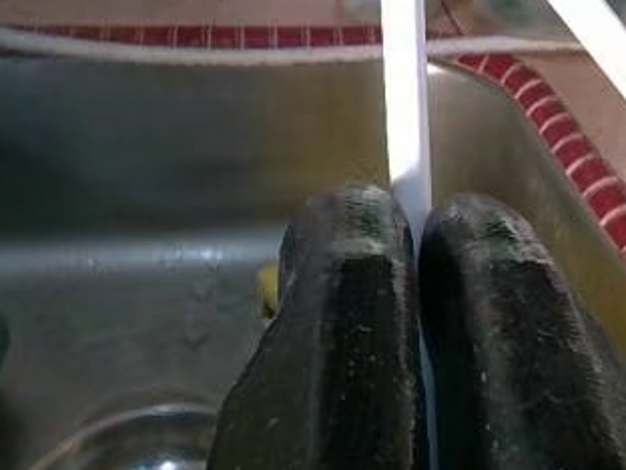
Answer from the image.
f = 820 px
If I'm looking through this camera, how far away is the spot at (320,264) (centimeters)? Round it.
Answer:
approximately 8 cm
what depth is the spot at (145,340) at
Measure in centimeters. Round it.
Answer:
approximately 49 cm
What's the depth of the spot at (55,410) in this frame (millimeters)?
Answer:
approximately 448 mm
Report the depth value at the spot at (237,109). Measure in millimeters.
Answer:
approximately 478 mm
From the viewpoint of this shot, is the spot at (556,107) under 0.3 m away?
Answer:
no
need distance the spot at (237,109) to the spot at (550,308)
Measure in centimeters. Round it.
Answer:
approximately 42 cm
